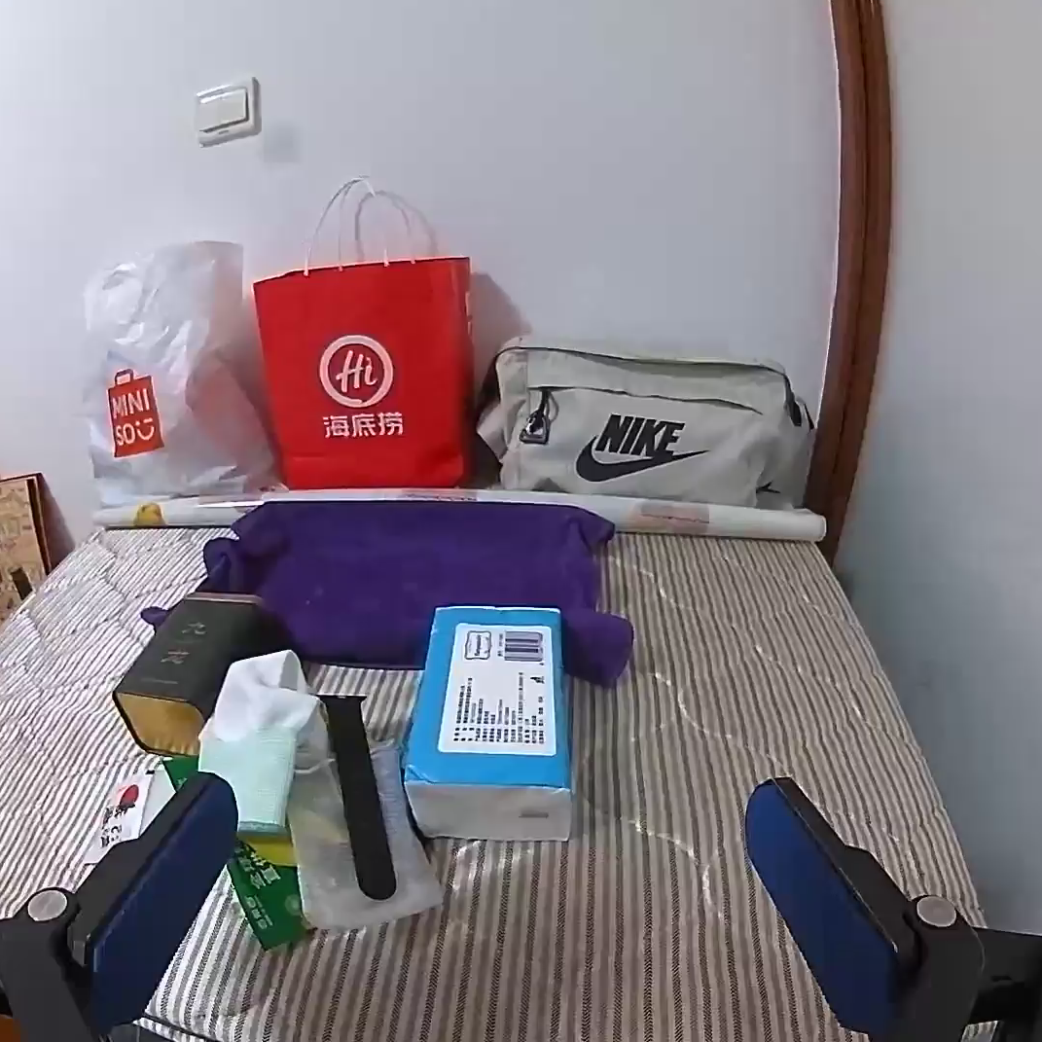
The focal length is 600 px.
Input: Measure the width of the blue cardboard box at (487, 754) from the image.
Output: ~9.0 centimetres
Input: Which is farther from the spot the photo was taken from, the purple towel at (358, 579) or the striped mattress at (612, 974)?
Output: The purple towel
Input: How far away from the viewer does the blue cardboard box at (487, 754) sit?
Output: ~32.0 centimetres
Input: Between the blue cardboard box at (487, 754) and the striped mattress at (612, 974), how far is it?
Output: ~14.0 centimetres
